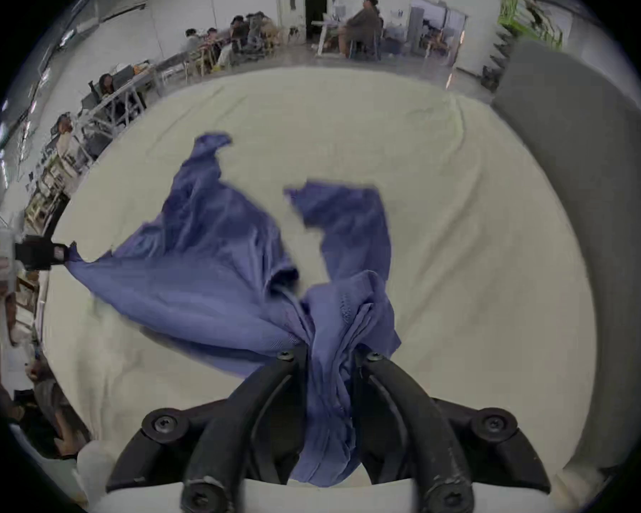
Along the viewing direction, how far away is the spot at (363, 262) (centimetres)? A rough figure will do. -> about 25 cm
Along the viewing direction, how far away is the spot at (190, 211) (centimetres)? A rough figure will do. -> about 29 cm
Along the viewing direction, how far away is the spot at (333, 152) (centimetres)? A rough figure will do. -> about 34 cm
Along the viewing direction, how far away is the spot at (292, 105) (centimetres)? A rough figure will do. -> about 44 cm
